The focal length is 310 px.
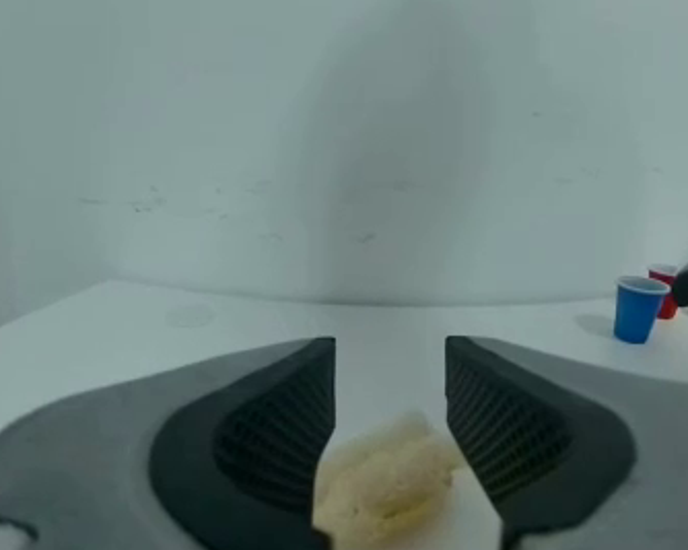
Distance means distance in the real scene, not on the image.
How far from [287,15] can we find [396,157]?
279mm

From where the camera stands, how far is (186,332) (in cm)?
38.4

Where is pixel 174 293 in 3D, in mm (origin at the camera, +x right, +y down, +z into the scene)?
(-260, 37, 471)

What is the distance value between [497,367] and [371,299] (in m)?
0.412

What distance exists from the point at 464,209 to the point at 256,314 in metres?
0.338

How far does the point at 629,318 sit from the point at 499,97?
373mm

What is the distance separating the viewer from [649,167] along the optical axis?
39.0 centimetres

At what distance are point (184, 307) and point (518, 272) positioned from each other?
1.667 ft

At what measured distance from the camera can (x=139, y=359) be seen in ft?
1.054

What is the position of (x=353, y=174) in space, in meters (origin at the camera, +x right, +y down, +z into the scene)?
(0.011, -0.144, 0.433)

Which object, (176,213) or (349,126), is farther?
(176,213)

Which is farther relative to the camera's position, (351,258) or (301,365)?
(351,258)

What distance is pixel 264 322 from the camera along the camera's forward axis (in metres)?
0.426

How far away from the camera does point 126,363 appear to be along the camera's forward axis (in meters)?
0.309

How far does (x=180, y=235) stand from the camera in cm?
47.9

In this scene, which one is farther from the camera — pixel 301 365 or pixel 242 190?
pixel 242 190

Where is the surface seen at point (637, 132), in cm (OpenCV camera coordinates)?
(53.2, -22.9, 37.1)

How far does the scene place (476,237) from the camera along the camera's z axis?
450mm

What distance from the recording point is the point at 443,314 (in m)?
0.455

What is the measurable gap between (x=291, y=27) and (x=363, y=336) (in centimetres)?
45.2

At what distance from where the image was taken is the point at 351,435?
25.5 cm
